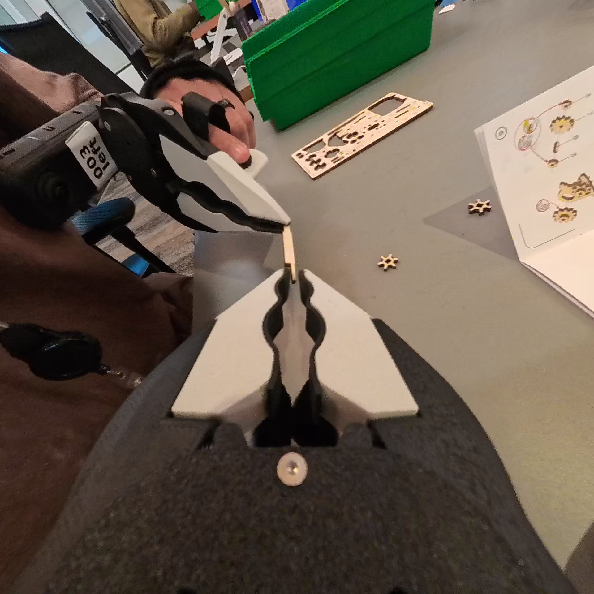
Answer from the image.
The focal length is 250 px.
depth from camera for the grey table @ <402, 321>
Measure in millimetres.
Approx. 175 mm.
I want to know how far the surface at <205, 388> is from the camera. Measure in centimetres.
Approx. 7.0 cm.
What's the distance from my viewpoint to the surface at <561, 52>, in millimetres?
Approx. 266 mm.
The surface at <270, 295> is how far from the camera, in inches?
Approx. 4.3 in.
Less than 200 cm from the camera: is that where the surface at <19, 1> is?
No.
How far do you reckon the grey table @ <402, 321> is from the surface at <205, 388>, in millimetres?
Approx. 145 mm.
